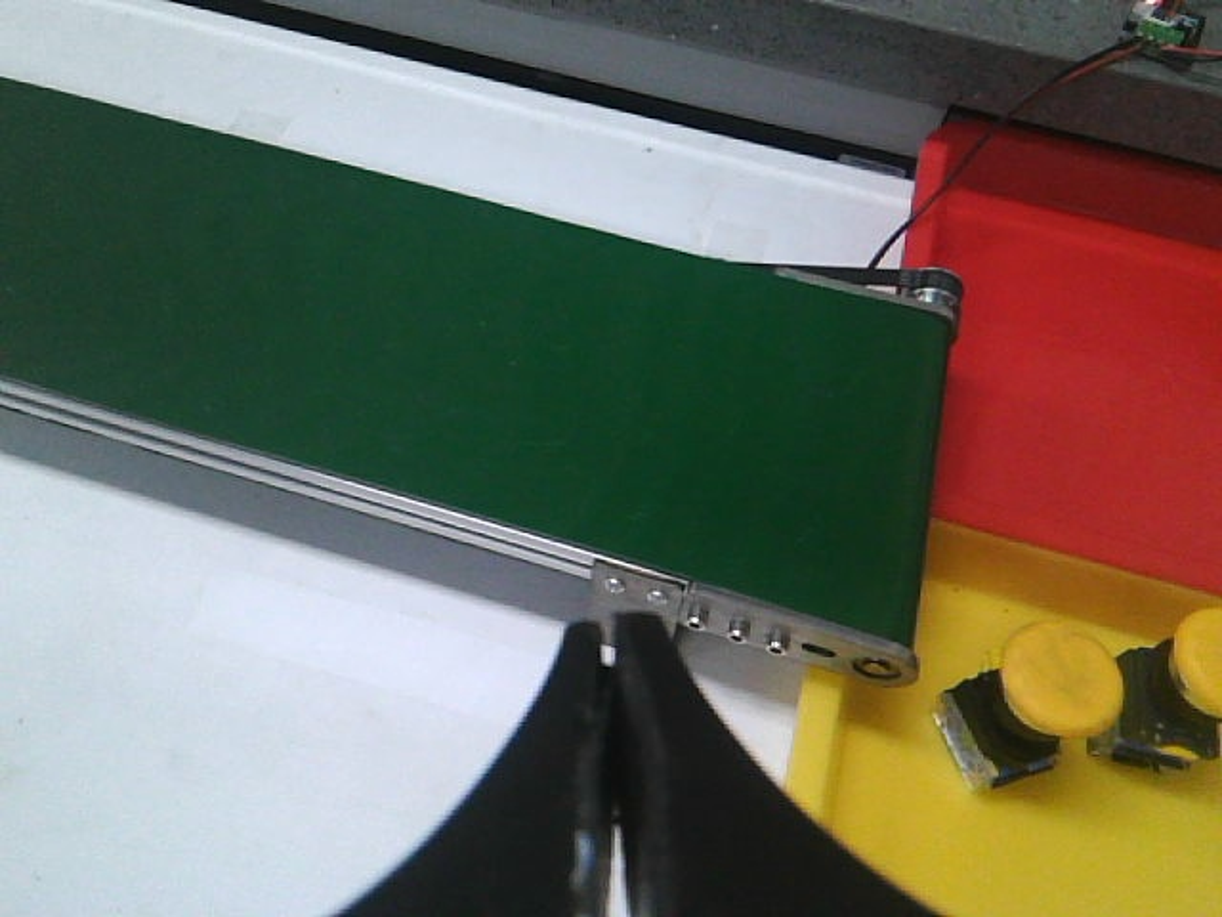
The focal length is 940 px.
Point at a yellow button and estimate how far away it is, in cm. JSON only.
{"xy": [1062, 682], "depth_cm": 30.3}
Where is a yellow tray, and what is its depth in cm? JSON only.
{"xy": [1096, 835], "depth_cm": 34.8}
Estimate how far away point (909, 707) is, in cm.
37.1
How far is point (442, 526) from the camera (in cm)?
33.8
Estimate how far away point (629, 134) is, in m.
0.546
